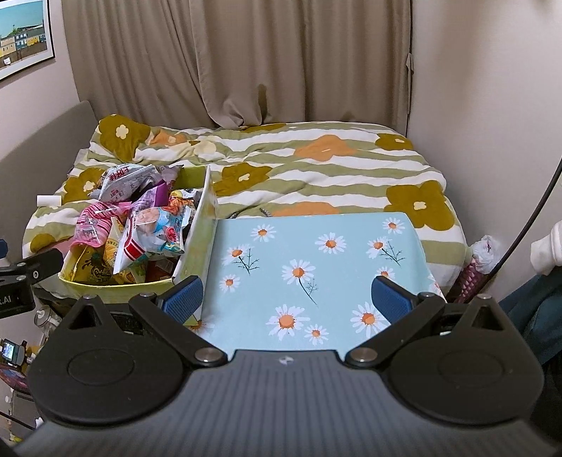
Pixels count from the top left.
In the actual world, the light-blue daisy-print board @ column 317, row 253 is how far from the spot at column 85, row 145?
About 1.634 m apart.
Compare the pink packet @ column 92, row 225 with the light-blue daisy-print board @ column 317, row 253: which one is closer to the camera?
Going with the pink packet.
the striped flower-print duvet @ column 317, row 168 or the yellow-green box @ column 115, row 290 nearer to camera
That would be the yellow-green box.
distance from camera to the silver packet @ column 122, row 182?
Its depth is about 0.391 m.
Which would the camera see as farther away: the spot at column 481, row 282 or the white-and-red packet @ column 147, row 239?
The spot at column 481, row 282 is further away.
